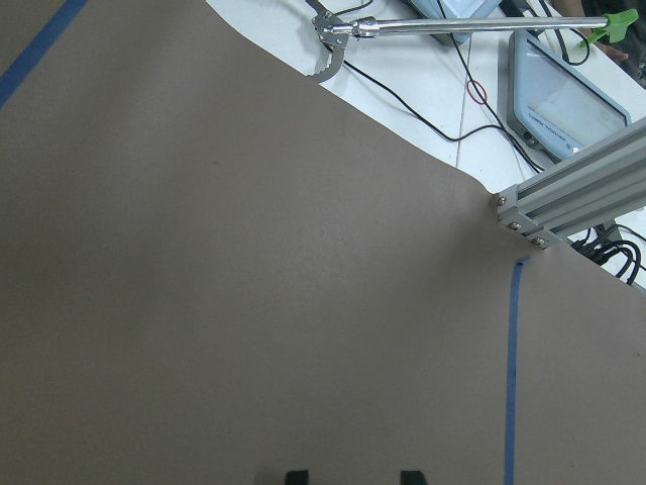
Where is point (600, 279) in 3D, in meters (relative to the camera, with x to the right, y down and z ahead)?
(0.293, 0.036, 0.496)

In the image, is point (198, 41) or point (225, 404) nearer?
point (225, 404)

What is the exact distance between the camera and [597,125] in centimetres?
80.0

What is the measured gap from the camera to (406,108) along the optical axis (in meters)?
0.605

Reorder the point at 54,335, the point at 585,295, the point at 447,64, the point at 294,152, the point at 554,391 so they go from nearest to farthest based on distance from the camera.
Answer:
1. the point at 54,335
2. the point at 294,152
3. the point at 554,391
4. the point at 585,295
5. the point at 447,64

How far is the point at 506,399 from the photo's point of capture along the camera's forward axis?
1.205ft

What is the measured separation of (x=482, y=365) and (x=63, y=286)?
29.7 centimetres

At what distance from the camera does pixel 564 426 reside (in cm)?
39.0

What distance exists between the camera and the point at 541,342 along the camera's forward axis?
0.413 meters

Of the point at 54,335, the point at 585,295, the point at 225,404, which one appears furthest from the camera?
the point at 585,295

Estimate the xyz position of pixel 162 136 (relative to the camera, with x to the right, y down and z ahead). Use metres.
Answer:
(-0.102, -0.069, 0.298)

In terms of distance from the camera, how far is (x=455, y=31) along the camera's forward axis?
0.631 m

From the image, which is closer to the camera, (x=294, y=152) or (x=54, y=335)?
(x=54, y=335)

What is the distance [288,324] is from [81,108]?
179 millimetres

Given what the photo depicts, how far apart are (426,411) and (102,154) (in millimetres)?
267

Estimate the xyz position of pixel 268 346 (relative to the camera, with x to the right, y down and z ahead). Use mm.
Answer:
(-33, 61, 285)

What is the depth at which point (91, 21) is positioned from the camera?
300 millimetres

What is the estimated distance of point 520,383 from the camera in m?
0.382

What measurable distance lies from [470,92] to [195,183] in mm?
531

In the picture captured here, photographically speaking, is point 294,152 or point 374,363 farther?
point 294,152

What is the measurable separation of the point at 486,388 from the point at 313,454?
15.7cm

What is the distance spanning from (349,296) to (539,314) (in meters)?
0.204

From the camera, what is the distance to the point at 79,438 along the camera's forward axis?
22.1cm
